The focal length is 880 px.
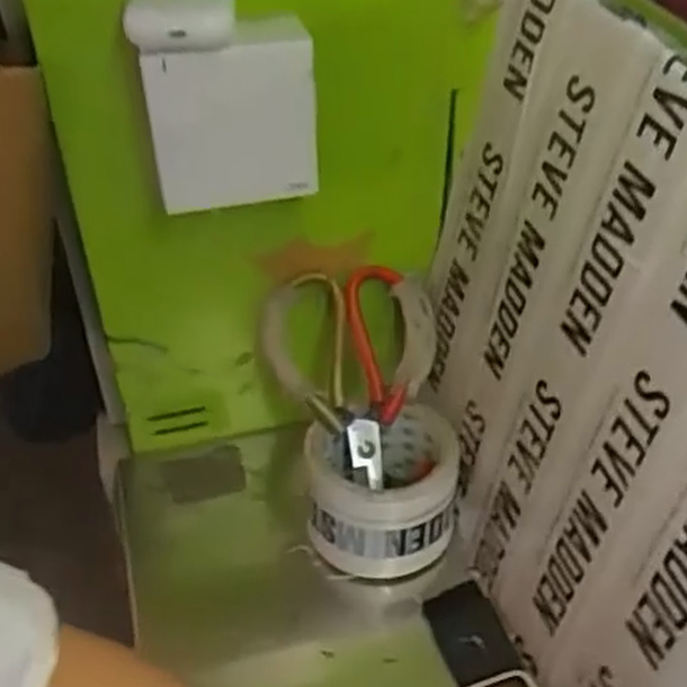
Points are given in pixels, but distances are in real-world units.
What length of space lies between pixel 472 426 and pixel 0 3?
0.364 m

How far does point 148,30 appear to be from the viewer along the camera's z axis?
418 mm

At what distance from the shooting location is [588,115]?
1.402 ft

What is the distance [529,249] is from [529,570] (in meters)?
0.194

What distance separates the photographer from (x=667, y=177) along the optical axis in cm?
37.8

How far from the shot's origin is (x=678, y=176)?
1.221ft

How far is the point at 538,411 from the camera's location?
1.580 ft

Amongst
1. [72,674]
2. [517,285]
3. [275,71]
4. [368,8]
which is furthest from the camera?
[368,8]

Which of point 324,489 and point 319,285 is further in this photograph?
point 319,285

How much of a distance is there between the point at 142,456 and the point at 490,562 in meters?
0.266

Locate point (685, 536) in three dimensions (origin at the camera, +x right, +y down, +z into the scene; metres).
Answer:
(0.145, 0.082, 0.372)

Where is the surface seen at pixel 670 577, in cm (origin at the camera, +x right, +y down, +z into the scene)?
(14.3, 10.2, 38.3)

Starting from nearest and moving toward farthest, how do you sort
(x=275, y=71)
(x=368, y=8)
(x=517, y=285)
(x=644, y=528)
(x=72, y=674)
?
(x=72, y=674) → (x=644, y=528) → (x=275, y=71) → (x=517, y=285) → (x=368, y=8)

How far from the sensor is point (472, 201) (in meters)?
0.549

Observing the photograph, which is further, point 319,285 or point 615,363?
point 319,285

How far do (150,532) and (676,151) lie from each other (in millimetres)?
513

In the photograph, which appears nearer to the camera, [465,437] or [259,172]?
[259,172]

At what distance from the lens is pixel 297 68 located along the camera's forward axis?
445mm

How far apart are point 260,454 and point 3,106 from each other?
13.06 inches

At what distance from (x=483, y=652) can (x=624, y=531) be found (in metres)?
0.149

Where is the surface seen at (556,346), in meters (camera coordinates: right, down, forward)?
(0.112, 0.002, 0.463)

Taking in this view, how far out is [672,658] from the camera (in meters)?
0.384

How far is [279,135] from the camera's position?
464 mm
